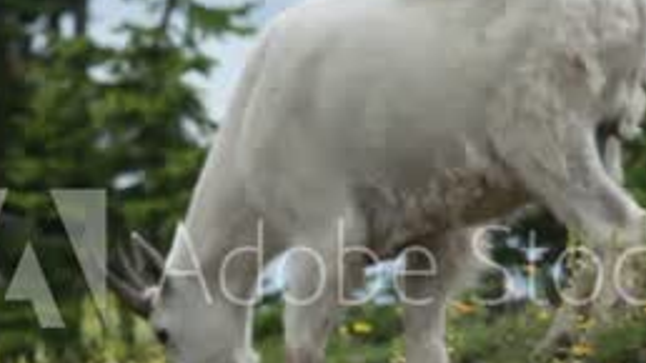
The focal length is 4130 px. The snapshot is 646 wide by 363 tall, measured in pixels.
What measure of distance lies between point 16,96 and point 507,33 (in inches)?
1422

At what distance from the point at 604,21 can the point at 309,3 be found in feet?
5.75

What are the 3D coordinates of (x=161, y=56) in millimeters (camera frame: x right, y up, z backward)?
(-1532, 1187, -39217)

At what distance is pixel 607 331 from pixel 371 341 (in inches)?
334

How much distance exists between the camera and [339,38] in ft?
65.6

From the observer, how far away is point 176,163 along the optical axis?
37666 millimetres

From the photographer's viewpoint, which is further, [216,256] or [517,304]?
[517,304]

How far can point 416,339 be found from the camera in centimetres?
2135

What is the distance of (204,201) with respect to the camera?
841 inches

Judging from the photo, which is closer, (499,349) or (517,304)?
(499,349)

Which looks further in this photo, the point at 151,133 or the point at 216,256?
the point at 151,133

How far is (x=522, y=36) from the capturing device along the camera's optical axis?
63.9 feet

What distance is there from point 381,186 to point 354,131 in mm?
319

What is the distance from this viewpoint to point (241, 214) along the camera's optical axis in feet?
69.0

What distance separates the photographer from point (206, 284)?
2142cm

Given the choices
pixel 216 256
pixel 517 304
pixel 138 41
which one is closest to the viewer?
pixel 216 256

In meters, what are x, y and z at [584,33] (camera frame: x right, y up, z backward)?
(1.23, 0.69, -19.36)

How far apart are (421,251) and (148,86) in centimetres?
1848

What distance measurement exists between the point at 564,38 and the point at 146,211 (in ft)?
62.2

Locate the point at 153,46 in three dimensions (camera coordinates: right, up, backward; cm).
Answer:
(-160, 128, -3922)

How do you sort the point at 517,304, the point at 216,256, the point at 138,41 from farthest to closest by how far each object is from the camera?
the point at 138,41 > the point at 517,304 > the point at 216,256

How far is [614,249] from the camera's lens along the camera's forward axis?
19606mm

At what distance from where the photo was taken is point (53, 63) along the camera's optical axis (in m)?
42.2
